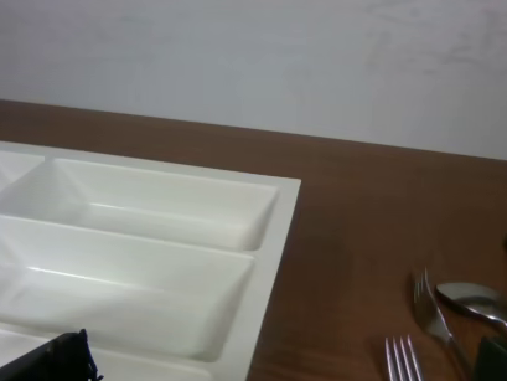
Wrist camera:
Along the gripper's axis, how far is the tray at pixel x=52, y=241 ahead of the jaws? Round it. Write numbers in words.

Twenty-two centimetres

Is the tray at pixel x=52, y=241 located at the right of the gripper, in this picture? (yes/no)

No

